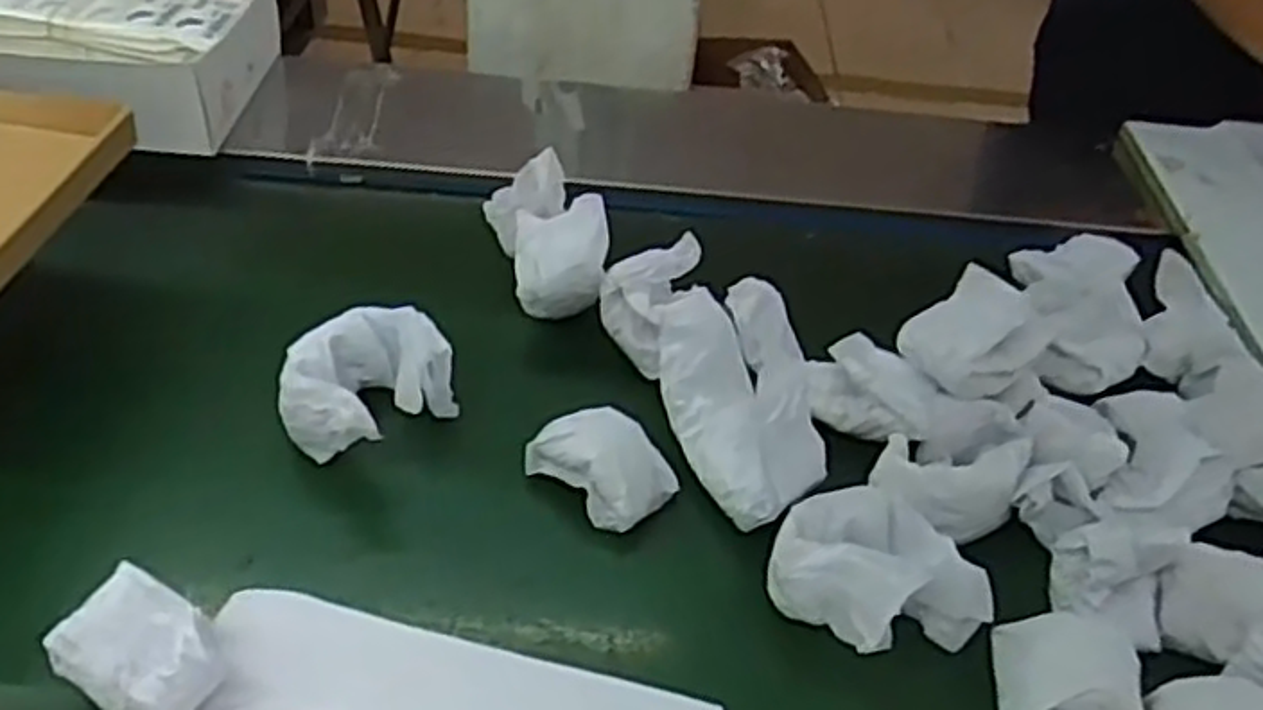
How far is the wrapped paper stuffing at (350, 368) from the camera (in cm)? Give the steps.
Edge pixels: (277, 406), (451, 346)
True size ≈ 14.9 cm
Size in pixels = sqrt((451 - 277)^2 + (406 - 346)^2) = 184 px
Focal length ≈ 1070 px
Distance = focal length * true size / size in pixels = 1070 * 14.9 / 184 = 86.6 cm
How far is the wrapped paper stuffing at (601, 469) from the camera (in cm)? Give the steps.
Edge pixels: (548, 422), (659, 508)
True size ≈ 11.0 cm
Size in pixels = sqrt((659 - 548)^2 + (508 - 422)^2) = 140 px
Distance = focal length * true size / size in pixels = 1070 * 11.0 / 140 = 84.1 cm
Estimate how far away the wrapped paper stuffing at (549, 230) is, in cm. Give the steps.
Edge pixels: (526, 162), (585, 309)
True size ≈ 14.4 cm
Size in pixels = sqrt((585 - 526)^2 + (309 - 162)^2) = 158 px
Distance = focal length * true size / size in pixels = 1070 * 14.4 / 158 = 97.5 cm
